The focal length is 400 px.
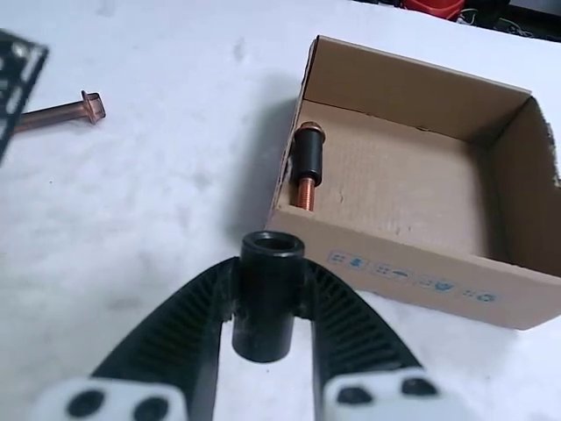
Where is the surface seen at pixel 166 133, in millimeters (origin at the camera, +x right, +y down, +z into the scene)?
(-66, -43, 238)

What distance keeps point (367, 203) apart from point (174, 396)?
0.574ft

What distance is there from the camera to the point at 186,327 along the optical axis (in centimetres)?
9.7

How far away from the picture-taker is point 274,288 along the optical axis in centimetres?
11.7

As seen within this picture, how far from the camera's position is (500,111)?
25.3 centimetres

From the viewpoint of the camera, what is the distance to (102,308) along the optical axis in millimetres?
177

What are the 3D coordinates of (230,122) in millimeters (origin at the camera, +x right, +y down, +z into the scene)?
(-30, -52, 251)

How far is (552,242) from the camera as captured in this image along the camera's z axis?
0.20 metres

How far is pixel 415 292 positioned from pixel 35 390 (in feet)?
0.54

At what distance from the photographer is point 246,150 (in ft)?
0.79

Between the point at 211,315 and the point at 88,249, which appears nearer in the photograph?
the point at 211,315

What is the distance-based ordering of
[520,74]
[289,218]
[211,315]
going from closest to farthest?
[211,315] < [289,218] < [520,74]

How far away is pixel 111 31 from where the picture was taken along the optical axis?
0.28 m

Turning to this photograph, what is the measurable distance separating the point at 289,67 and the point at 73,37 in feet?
0.49

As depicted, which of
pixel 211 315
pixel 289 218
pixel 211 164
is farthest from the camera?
pixel 211 164

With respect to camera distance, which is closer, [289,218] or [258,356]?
[258,356]

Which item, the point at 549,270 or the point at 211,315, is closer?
the point at 211,315

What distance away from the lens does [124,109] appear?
0.24 meters

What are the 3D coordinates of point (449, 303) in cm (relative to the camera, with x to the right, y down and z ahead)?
(8.2, 4.7, 19.0)

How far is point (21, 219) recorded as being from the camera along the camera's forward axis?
0.20 metres

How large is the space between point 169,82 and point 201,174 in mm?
77

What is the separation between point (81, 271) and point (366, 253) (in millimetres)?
131

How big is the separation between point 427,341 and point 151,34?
0.868ft
